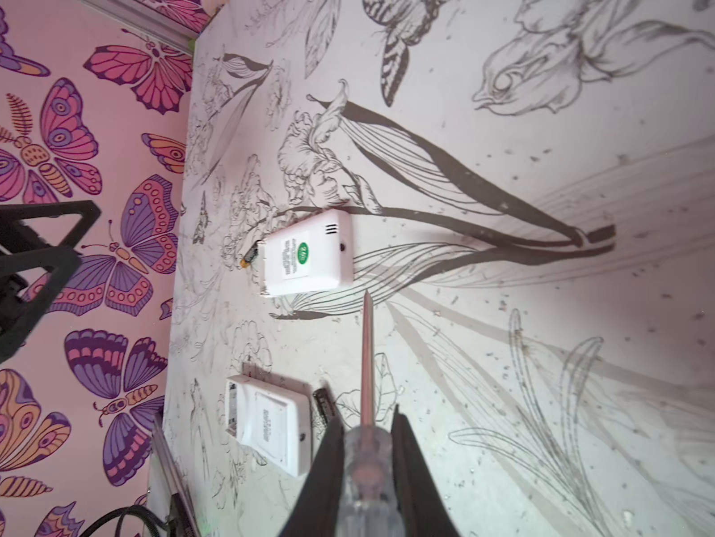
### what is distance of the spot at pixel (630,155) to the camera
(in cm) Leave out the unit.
10.6

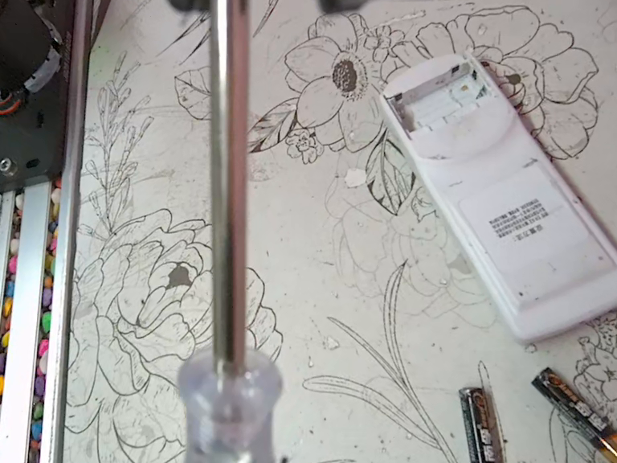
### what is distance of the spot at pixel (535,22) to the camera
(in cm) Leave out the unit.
32.8

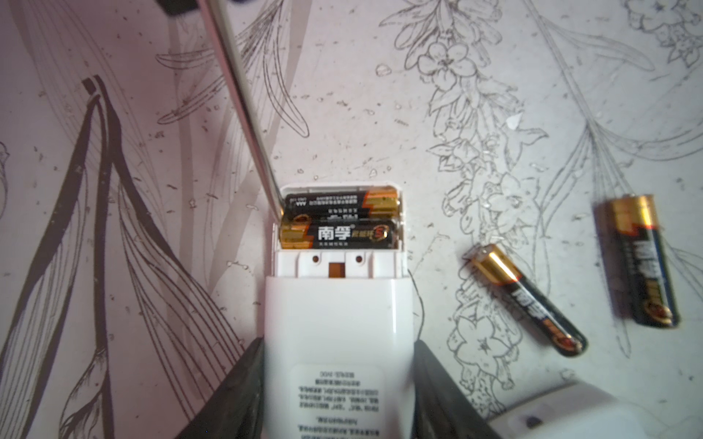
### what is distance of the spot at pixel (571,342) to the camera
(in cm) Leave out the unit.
8.4

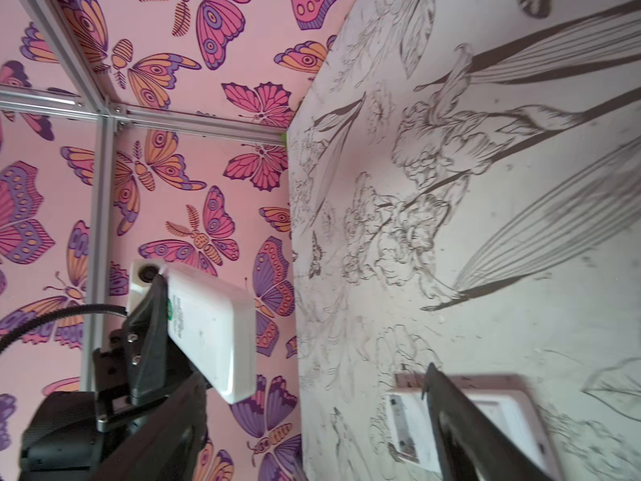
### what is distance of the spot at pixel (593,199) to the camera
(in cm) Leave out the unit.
14.4

